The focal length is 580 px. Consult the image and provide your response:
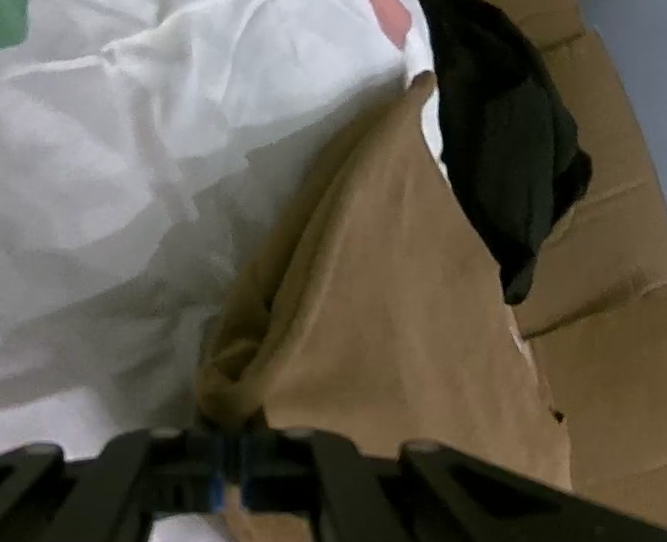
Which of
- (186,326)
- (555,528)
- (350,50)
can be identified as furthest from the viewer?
(350,50)

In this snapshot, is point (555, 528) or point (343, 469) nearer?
point (555, 528)

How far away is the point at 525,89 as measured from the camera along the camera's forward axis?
0.474m

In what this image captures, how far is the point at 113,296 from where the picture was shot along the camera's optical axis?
16.6 cm

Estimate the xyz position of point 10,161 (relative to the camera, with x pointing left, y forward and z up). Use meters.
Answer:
(0.093, 0.144, 0.032)

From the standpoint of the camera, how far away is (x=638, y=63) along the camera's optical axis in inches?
21.73

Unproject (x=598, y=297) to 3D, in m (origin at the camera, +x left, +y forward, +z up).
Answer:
(-0.313, 0.612, -0.031)

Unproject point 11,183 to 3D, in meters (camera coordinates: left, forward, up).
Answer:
(0.092, 0.143, 0.025)

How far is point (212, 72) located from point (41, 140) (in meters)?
0.115

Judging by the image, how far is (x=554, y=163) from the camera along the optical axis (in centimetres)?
54.8

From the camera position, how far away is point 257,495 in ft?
0.323

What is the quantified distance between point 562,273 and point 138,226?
559 mm

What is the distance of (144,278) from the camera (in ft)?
0.587

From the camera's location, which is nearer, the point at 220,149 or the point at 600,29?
the point at 220,149

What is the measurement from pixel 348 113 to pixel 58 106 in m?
0.186

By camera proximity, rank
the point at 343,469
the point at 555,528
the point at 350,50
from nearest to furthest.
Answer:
the point at 555,528
the point at 343,469
the point at 350,50

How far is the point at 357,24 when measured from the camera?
33.1cm

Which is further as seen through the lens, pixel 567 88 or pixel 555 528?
pixel 567 88

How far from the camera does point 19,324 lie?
0.445ft

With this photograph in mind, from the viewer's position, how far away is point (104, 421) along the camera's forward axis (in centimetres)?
15.0

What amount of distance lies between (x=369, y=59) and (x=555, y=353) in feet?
1.484

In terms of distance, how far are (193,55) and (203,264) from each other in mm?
105

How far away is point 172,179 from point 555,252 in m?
0.530
